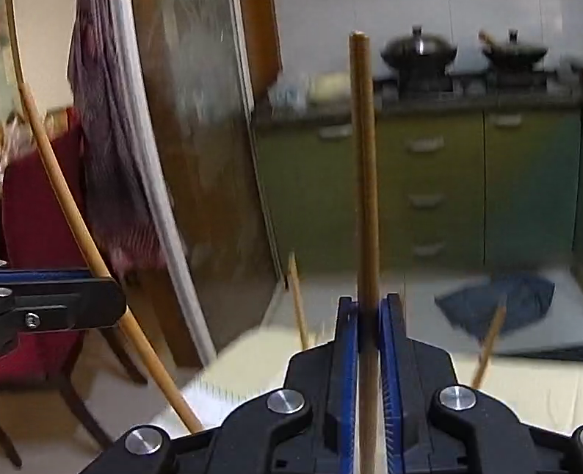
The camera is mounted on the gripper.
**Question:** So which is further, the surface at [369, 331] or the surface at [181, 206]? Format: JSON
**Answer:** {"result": "surface at [181, 206]"}

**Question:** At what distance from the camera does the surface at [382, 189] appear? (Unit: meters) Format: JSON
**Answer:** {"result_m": 1.72}

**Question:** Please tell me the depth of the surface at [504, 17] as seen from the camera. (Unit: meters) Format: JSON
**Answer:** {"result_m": 1.75}

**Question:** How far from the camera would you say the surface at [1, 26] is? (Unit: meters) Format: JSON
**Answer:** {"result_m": 2.39}

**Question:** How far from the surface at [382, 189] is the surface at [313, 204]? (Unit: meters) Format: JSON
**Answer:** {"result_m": 0.29}

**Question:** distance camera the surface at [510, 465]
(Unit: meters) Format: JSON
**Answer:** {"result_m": 0.06}

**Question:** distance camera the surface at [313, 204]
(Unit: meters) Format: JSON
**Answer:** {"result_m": 1.82}

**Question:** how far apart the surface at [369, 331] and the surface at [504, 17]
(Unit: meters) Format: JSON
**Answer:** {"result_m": 2.16}

